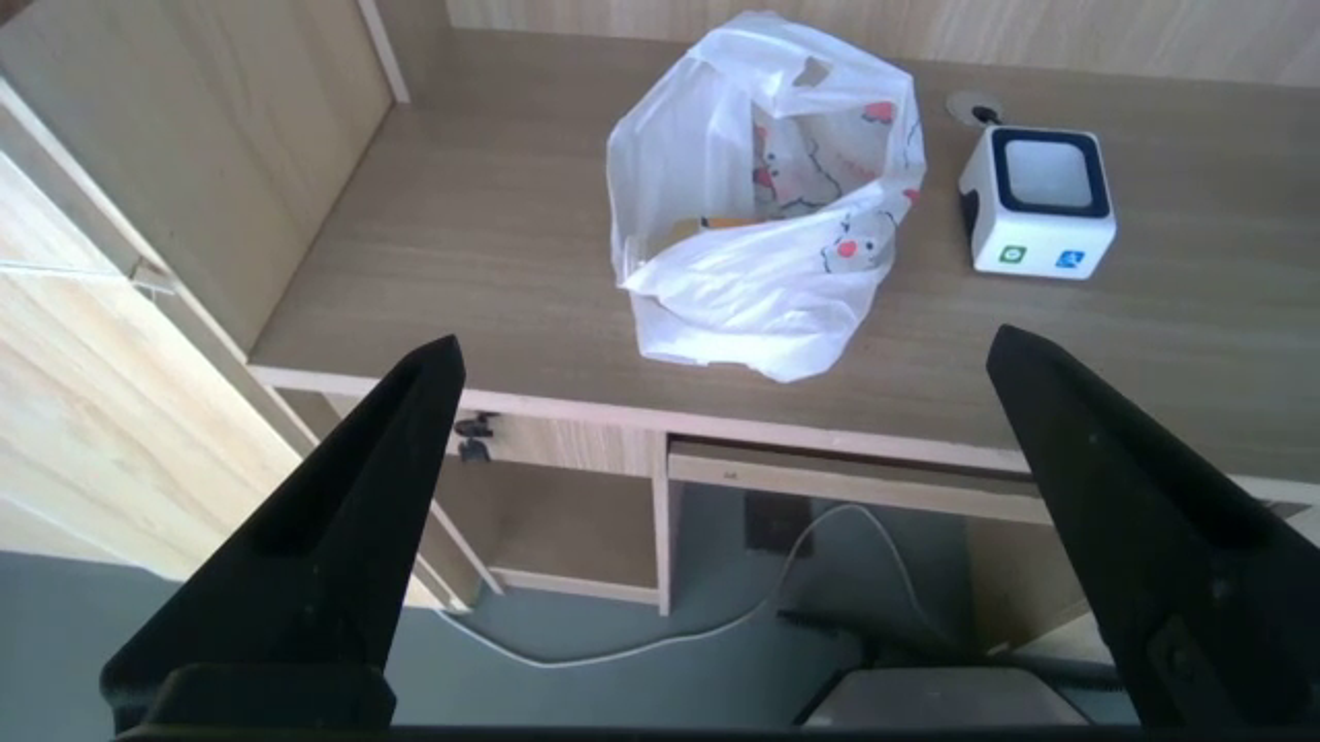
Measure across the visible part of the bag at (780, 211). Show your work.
Physical size ≈ 24.0 cm
Edges: (610, 148), (894, 253)
Size in the image = √((894 - 610)² + (253 - 148)²) = 303 px
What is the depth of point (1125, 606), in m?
0.091
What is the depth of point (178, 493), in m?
0.726
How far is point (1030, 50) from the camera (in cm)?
68.9
